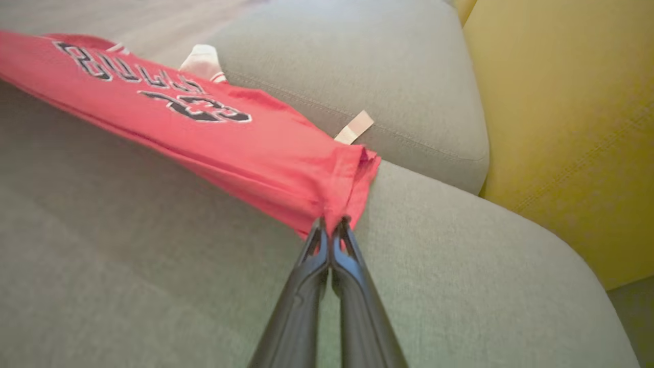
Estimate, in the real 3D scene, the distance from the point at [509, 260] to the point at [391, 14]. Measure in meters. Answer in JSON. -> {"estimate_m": 0.714}
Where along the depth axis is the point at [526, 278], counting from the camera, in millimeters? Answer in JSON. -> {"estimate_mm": 235}
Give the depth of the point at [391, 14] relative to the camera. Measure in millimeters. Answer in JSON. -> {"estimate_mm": 671}
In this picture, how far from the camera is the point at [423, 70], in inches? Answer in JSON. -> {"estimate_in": 19.7}
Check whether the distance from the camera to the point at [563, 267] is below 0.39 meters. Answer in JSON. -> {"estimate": true}
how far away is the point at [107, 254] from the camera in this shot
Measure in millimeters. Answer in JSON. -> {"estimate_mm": 150}
